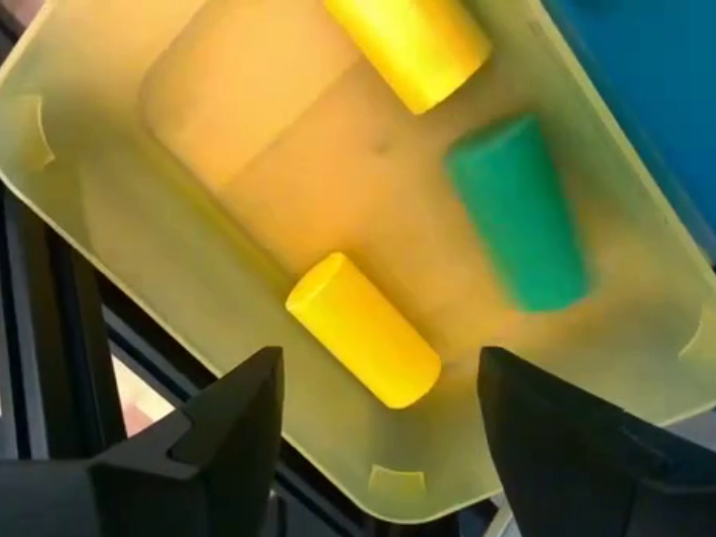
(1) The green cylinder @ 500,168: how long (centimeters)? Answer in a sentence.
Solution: Along its longest axis, the green cylinder @ 500,168 measures 6.6 centimeters.
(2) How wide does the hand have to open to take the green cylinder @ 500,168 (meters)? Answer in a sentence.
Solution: For the green cylinder @ 500,168, the width is 0.028 meters.
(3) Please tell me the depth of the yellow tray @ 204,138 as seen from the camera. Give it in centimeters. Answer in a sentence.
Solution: The camera is separated from the yellow tray @ 204,138 by 19.1 centimeters.
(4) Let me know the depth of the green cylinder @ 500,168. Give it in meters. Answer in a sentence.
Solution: From the lens, the green cylinder @ 500,168 is about 0.154 meters away.
